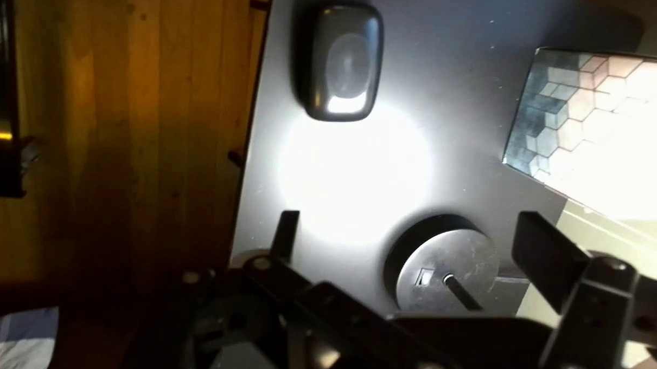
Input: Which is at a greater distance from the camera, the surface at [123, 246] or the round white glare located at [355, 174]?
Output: surface at [123, 246]
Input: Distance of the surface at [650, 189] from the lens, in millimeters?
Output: 269
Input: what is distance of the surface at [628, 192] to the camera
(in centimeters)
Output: 28.2
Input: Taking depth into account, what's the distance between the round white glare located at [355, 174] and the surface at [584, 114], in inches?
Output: 7.5
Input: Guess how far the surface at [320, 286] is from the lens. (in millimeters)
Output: 97
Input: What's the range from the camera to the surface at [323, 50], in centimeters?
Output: 29.1
